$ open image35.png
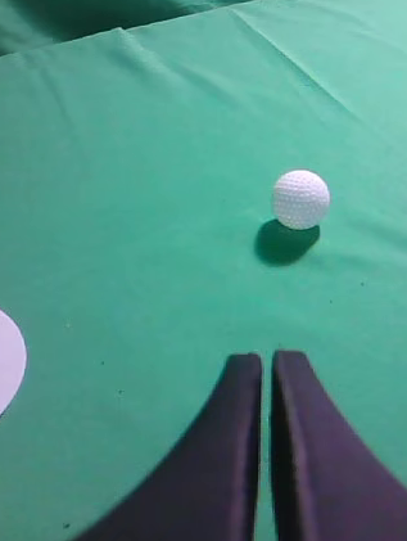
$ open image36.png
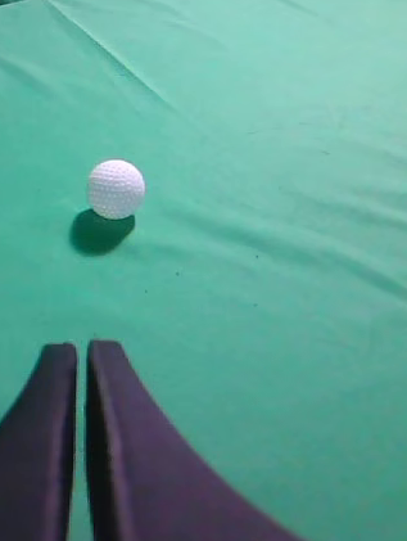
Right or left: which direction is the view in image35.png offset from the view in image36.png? left
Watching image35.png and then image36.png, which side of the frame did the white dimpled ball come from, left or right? right
